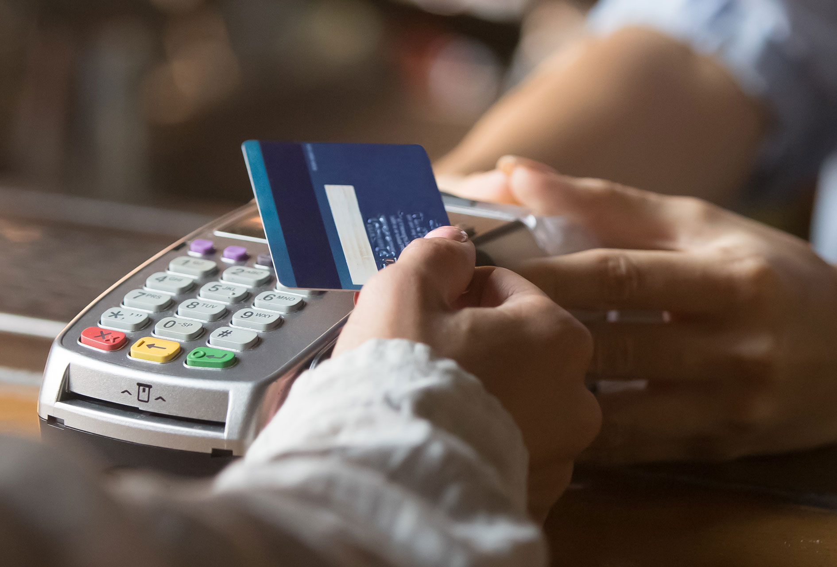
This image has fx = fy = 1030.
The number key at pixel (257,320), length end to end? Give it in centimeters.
roughly 1.7 cm
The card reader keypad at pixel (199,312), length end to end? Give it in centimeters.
roughly 8.7 cm
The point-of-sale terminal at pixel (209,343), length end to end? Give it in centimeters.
roughly 17.4 cm
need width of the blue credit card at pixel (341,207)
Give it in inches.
roughly 2.7 in
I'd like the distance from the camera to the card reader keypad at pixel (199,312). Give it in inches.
roughly 14.4 in
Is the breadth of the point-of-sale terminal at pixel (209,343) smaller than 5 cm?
no
